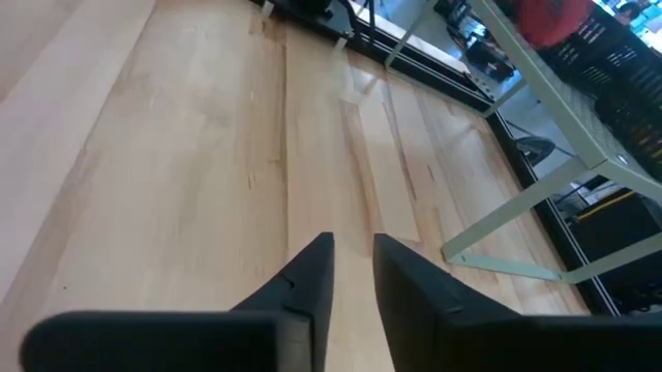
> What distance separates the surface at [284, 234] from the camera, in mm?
245 mm
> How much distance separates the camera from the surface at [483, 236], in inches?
11.2 in
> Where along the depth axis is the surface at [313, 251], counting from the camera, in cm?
8.8 cm
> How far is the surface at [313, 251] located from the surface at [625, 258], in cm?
45.1 cm
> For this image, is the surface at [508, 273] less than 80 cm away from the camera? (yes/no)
yes
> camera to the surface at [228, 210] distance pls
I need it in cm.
23.3 cm
